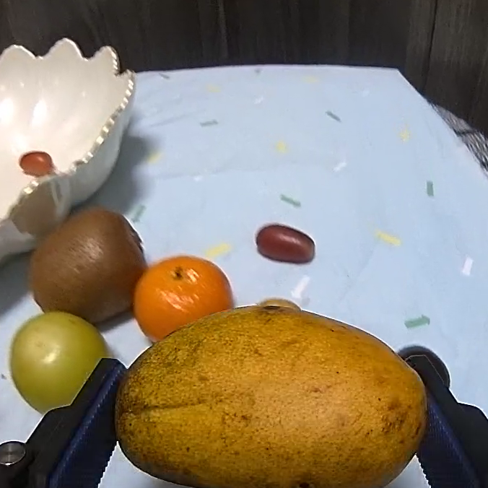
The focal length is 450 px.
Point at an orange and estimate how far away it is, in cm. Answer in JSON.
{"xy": [177, 292], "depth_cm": 19.4}
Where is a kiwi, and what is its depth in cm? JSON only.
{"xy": [89, 265], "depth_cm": 19.7}
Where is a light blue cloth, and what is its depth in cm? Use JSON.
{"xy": [341, 154], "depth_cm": 32.0}
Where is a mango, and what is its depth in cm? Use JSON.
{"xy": [269, 406], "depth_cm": 8.6}
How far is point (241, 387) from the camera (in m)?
0.09
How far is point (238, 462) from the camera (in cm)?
8.4
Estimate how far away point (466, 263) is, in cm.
23.6
